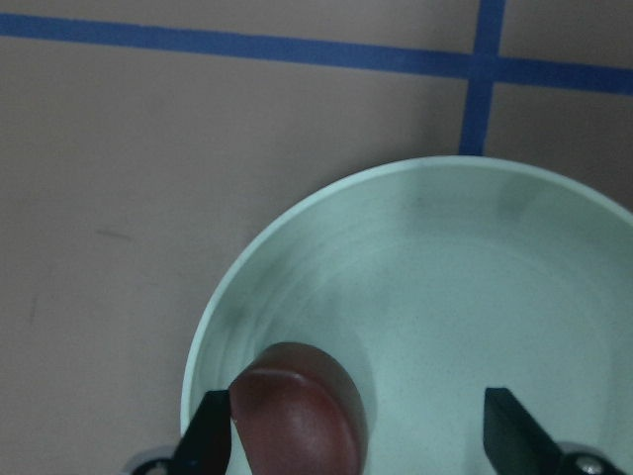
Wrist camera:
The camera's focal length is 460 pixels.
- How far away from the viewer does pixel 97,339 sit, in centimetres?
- Around 20.3cm
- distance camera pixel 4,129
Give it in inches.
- Around 7.9in
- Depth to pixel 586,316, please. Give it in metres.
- Around 0.176m
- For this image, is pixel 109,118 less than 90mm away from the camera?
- No
